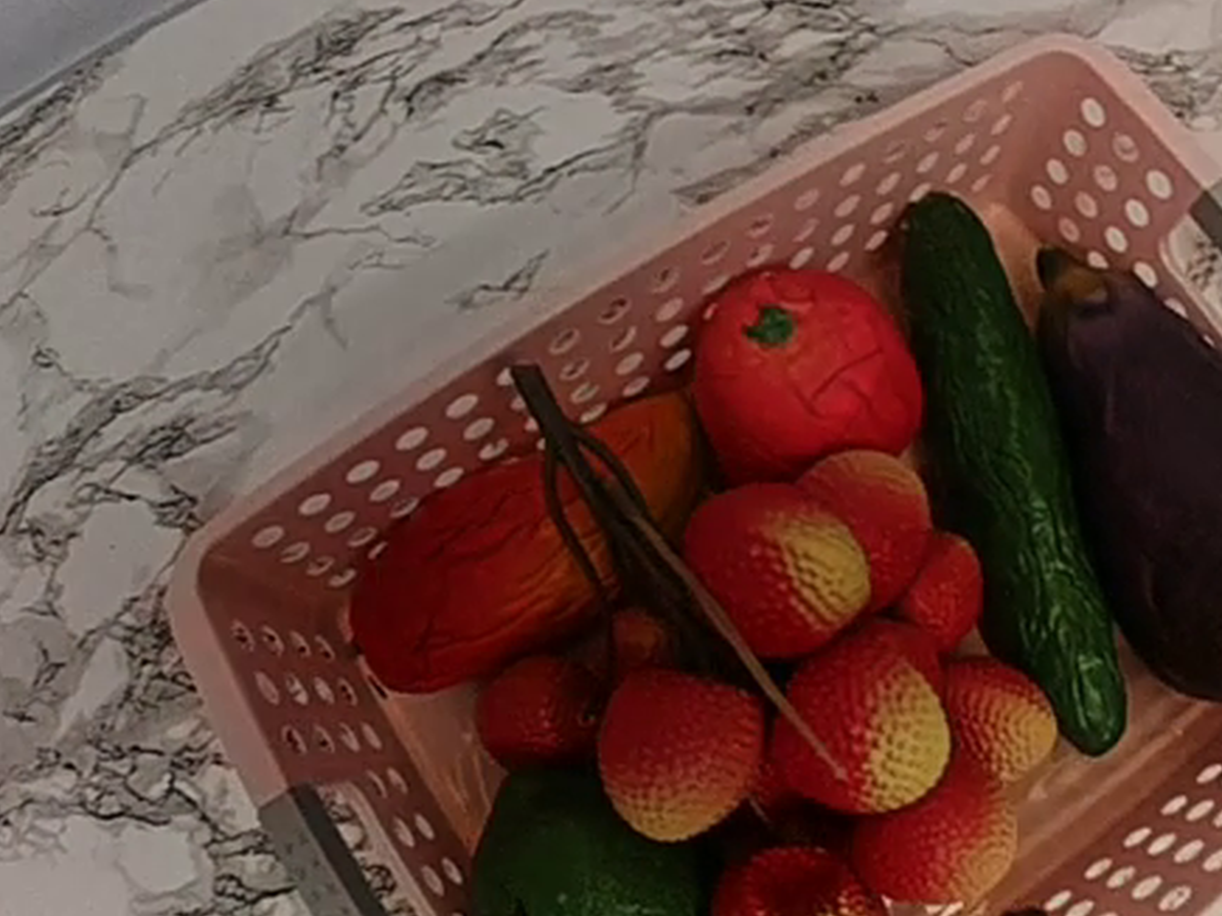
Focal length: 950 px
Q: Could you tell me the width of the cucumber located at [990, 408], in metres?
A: 0.036
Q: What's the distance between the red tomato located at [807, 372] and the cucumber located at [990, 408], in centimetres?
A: 5.9
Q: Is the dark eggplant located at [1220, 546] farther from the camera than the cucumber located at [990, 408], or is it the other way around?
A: cucumber
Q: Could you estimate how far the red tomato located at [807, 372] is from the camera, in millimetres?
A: 234
